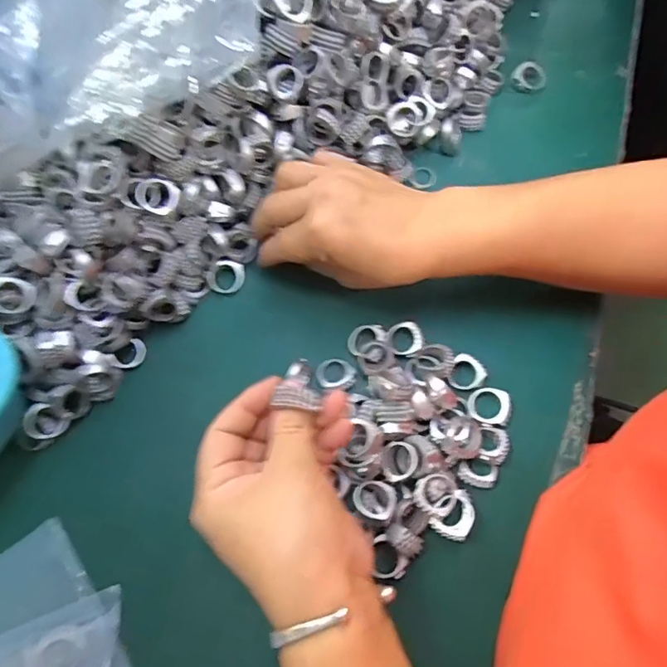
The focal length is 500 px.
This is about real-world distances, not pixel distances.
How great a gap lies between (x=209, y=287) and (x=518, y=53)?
0.329 m

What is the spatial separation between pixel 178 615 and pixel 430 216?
27.7 cm

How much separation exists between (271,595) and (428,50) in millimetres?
380

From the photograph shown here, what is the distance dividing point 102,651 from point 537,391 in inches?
12.13

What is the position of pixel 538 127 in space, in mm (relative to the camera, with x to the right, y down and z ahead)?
(169, -170, 410)

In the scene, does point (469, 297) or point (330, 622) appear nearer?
point (330, 622)

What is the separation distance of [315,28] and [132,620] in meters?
0.384

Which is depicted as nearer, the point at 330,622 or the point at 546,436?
the point at 330,622

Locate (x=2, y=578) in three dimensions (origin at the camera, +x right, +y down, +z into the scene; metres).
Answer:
(-0.198, 0.147, 0.298)

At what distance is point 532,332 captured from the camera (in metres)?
0.354

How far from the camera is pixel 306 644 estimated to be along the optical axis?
201 mm

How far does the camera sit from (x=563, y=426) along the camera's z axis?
0.323m

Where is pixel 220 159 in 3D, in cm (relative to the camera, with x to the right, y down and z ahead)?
(-7.8, -12.0, 34.3)

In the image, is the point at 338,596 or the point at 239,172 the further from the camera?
the point at 239,172

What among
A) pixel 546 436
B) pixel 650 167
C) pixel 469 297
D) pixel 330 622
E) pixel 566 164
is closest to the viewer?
pixel 330 622

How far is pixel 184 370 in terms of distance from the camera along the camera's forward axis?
0.343m

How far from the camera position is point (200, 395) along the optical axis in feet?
1.109

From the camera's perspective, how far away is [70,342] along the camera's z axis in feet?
1.032

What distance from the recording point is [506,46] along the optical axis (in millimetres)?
419

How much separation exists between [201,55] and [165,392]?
0.719ft

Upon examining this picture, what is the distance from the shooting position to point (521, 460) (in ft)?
1.021

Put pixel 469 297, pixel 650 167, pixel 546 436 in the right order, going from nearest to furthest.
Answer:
pixel 650 167 < pixel 546 436 < pixel 469 297

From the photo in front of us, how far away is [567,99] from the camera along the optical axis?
41.6 centimetres
